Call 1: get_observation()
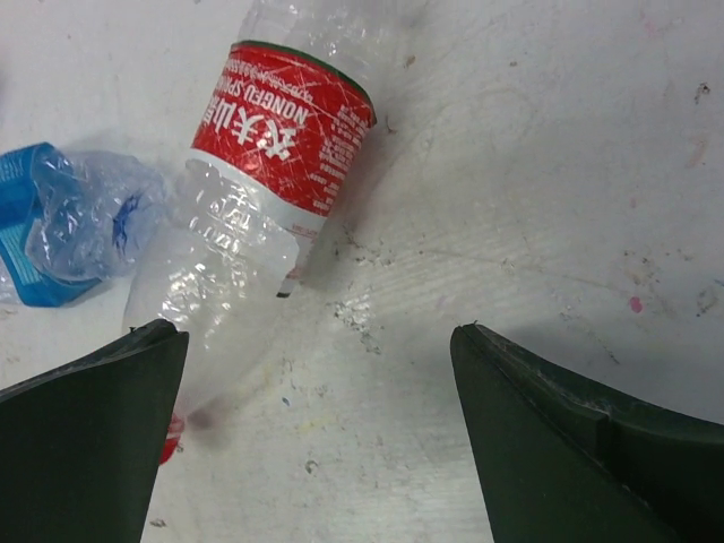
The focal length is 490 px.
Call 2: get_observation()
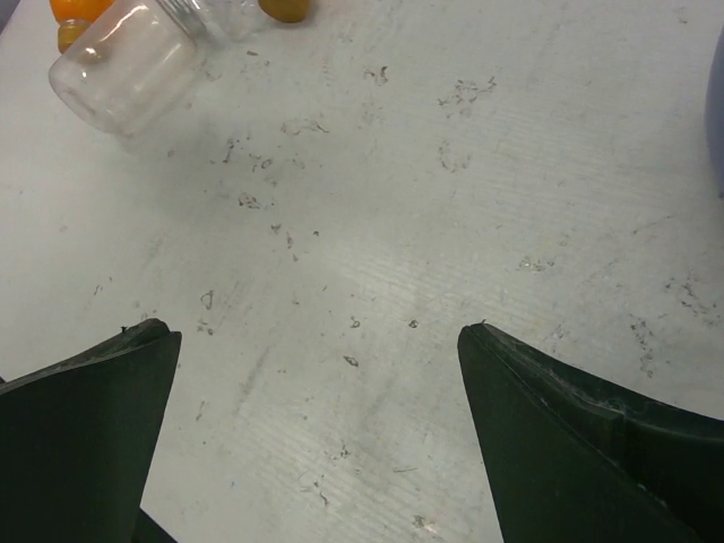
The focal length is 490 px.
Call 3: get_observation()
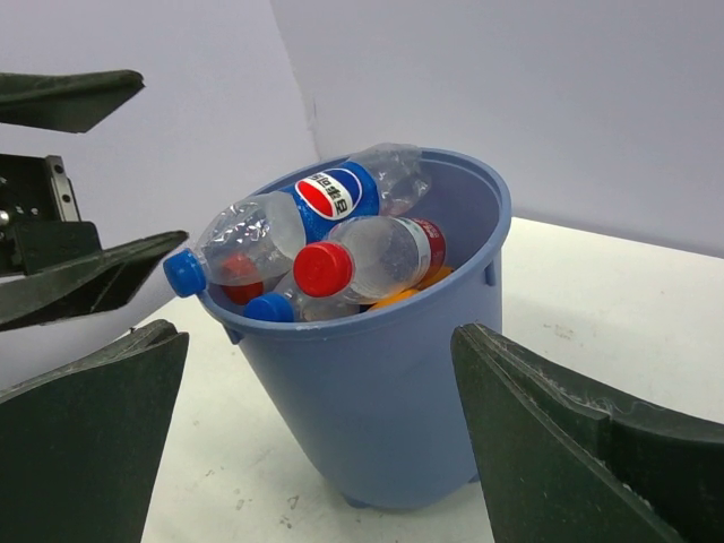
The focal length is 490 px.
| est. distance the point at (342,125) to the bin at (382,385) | 75 cm |
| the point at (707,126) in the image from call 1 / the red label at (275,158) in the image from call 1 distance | 15 cm |
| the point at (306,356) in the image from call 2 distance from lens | 32 cm |
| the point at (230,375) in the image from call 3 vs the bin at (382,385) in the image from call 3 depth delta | 35 cm |
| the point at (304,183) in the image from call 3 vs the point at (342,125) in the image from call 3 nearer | the point at (304,183) in the image from call 3 |
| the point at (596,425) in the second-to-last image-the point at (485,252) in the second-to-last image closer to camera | the point at (596,425) in the second-to-last image |
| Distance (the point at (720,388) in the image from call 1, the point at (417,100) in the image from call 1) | 15 cm |
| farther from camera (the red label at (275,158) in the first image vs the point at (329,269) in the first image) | the point at (329,269) in the first image |
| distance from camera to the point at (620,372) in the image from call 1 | 18 cm |
